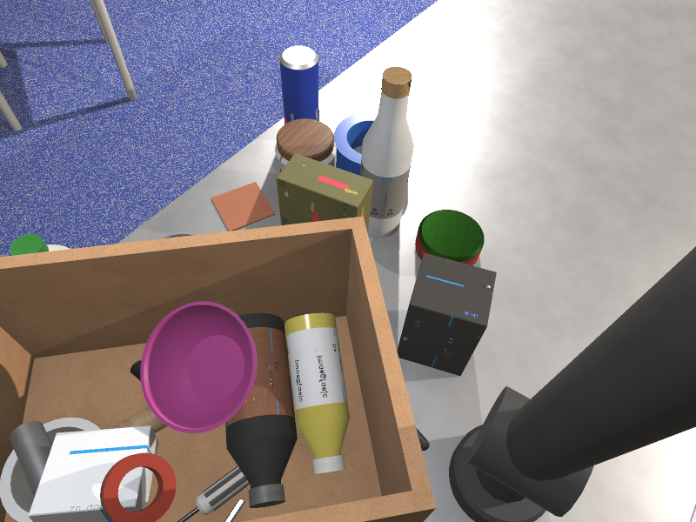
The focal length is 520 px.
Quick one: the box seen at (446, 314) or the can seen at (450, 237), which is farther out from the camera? the can
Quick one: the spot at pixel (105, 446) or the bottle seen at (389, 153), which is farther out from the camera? the bottle seen at (389, 153)
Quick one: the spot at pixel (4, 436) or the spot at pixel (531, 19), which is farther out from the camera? the spot at pixel (531, 19)
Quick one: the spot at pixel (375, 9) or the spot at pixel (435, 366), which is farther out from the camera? the spot at pixel (375, 9)
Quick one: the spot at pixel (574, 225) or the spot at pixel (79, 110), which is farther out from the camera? the spot at pixel (79, 110)
